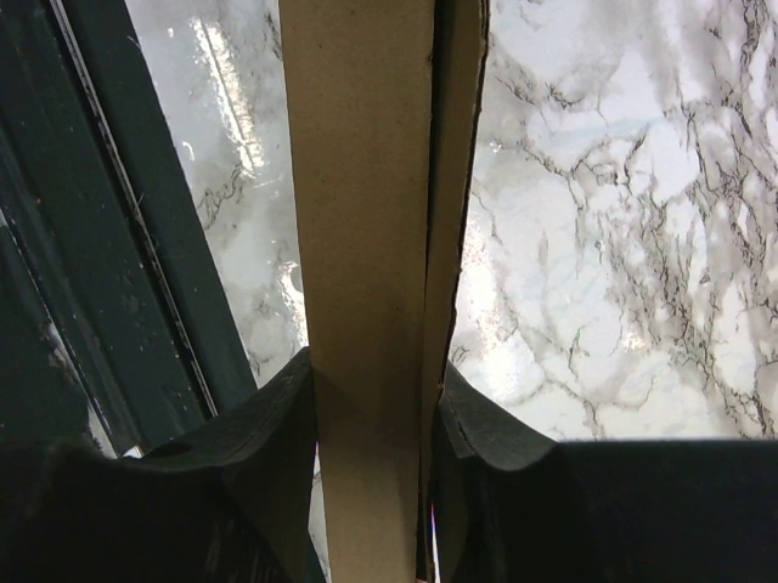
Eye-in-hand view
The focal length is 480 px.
Moving straight along its axis, the tool tip reaches the level of the doubled cardboard strip at <358, 63> after 1.3 cm.
